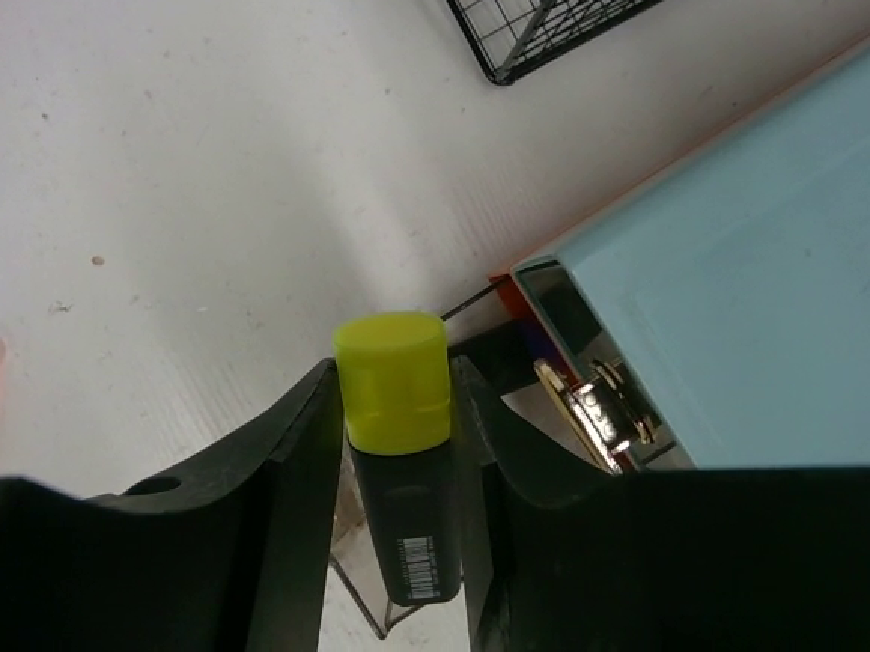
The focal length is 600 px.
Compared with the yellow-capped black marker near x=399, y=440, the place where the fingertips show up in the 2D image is higher.
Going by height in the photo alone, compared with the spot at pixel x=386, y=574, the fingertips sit higher.
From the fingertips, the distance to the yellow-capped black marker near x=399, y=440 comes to 17 mm.
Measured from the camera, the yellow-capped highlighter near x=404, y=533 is 154 mm away.
